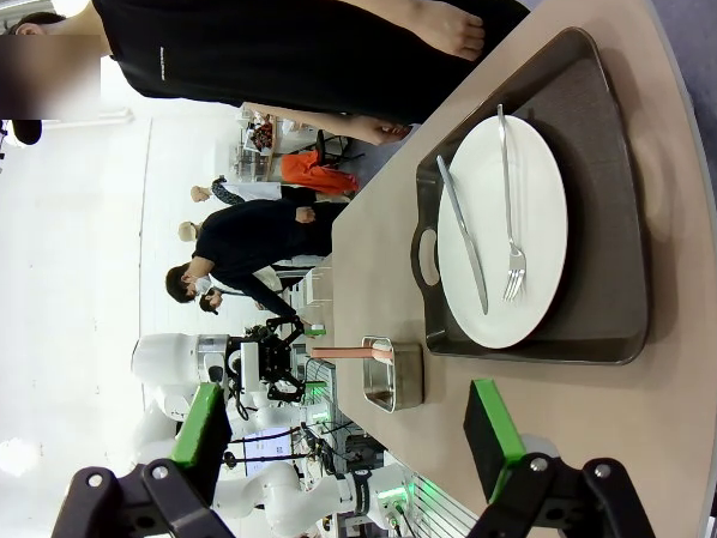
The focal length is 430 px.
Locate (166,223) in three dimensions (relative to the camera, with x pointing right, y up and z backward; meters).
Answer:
(-1.942, 0.466, -4.088)

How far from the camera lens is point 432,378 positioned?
2.207 ft

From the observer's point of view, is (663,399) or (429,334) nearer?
(663,399)

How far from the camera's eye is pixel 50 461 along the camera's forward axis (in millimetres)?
3550

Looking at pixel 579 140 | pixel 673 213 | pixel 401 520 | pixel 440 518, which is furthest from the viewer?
pixel 401 520

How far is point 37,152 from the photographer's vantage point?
352.7 cm

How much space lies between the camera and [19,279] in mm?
3488

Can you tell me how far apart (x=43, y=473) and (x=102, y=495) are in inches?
208.63

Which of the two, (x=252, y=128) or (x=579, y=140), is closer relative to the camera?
(x=579, y=140)

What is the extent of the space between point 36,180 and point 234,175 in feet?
7.09

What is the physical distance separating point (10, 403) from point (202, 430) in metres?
5.10

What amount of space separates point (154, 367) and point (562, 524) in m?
0.72

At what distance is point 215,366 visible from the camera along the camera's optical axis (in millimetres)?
672

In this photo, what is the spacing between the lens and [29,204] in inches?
138.29

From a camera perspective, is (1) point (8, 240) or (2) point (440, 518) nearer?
(2) point (440, 518)

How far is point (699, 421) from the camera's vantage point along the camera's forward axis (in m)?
0.23

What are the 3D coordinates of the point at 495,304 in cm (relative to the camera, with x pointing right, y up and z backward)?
(15.7, -4.1, -48.0)

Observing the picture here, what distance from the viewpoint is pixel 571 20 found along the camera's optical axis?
34.4cm

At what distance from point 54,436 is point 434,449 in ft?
15.50

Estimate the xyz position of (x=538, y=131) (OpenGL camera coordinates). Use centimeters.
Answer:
(18.8, 14.4, -41.2)

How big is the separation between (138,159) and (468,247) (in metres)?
4.31

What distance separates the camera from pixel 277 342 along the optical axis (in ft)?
2.30

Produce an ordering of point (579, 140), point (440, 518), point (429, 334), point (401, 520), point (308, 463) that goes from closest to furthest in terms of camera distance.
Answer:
point (579, 140), point (429, 334), point (440, 518), point (401, 520), point (308, 463)
